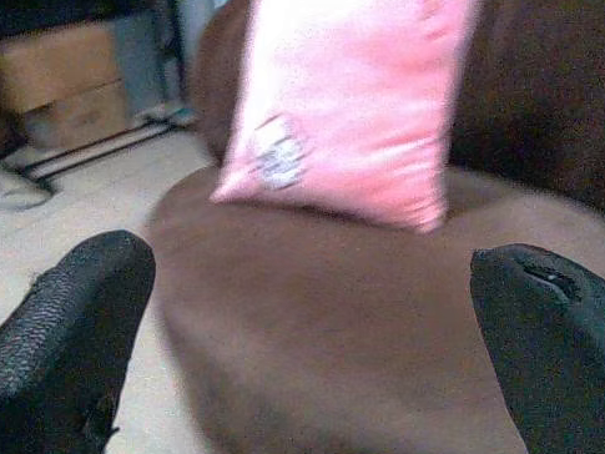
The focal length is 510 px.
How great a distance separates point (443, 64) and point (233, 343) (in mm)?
372

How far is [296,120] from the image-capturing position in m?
0.58

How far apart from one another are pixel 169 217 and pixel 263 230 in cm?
16.3

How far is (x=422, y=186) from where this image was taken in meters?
0.59

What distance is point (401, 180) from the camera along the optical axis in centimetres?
57.7

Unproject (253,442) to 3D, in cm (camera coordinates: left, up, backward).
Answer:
(5.2, -22.9, -53.7)

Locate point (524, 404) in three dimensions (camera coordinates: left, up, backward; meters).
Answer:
(-0.036, -0.029, -0.085)

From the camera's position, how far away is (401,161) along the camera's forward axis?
0.57 metres

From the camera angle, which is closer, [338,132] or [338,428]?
[338,428]

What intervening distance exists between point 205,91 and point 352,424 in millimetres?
574

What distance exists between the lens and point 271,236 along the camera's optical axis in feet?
1.95

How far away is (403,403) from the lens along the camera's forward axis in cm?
42.1

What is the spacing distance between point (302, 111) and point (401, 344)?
0.921ft

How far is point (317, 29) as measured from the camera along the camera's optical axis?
0.56m

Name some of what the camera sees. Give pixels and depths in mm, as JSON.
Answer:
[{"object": "pink pillow", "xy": [358, 67], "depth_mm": 556}]

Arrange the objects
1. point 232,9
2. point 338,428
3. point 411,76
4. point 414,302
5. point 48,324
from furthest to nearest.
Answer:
point 232,9, point 411,76, point 414,302, point 338,428, point 48,324

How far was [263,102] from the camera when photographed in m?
0.60

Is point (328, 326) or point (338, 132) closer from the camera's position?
point (328, 326)
